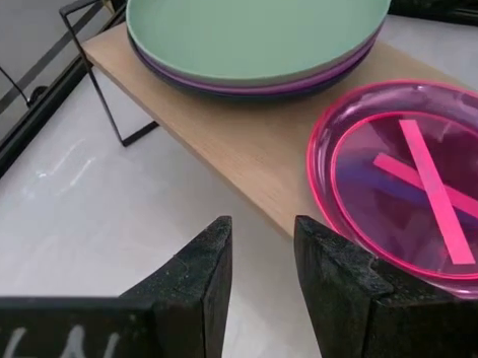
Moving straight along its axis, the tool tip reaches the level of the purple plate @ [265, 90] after 0.124 m.
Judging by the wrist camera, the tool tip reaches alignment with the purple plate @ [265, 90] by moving up.
